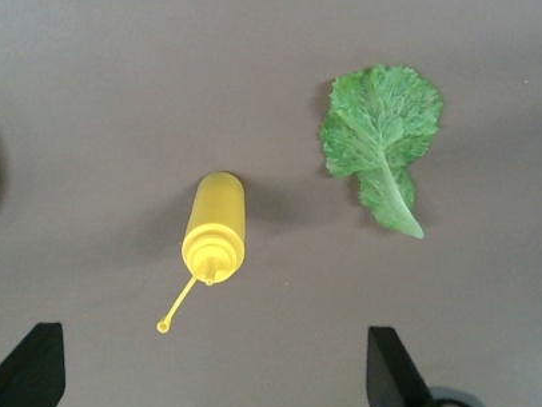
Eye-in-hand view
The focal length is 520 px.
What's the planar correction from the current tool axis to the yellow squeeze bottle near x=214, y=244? 1.7 centimeters left and 3.5 centimeters down
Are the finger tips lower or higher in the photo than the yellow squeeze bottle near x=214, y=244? lower
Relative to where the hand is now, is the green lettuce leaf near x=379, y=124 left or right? right
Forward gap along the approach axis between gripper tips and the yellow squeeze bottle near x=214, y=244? 21.6 centimeters
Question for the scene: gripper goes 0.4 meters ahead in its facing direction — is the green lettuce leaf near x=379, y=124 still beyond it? no
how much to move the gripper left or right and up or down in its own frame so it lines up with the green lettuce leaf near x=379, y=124 13.2 centimeters right and 4.6 centimeters up
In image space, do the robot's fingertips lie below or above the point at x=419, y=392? above
